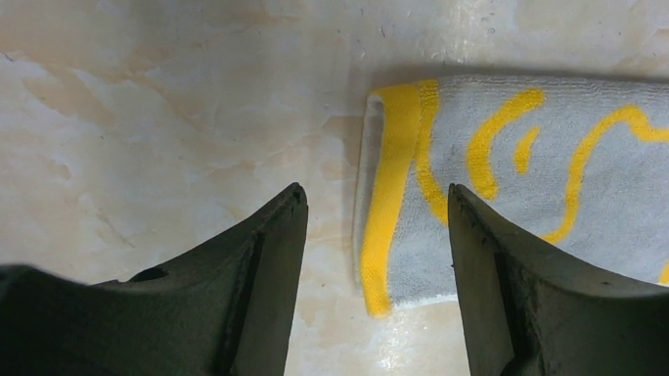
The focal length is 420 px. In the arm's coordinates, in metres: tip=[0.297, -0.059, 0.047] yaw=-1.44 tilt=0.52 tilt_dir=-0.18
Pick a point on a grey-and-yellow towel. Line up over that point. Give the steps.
Grey-and-yellow towel: pixel (630, 167)
Where the gripper would land: (362, 155)
Offset right in the picture ≈ 0.131 m
Offset up in the picture ≈ -0.015 m
Picture right, in the arm's axes = (cos(yaw), sin(yaw)) = (cos(-1.44), sin(-1.44)) = (0.130, -0.991)
Picture up, in the arm's axes = (-sin(yaw), cos(yaw)) = (0.991, 0.130)
Move = offset right × picture right + offset up × picture up = 0.131 × (0.130, -0.991) + (-0.015) × (0.991, 0.130) = (0.002, -0.132) m
Goal = tip + move = (0.297, -0.059) + (0.002, -0.132) = (0.299, -0.191) m
Distance to move = √(0.002² + (-0.132)²) = 0.132 m
Already lined up (within 0.02 m)? 0.132 ≥ 0.02, so no
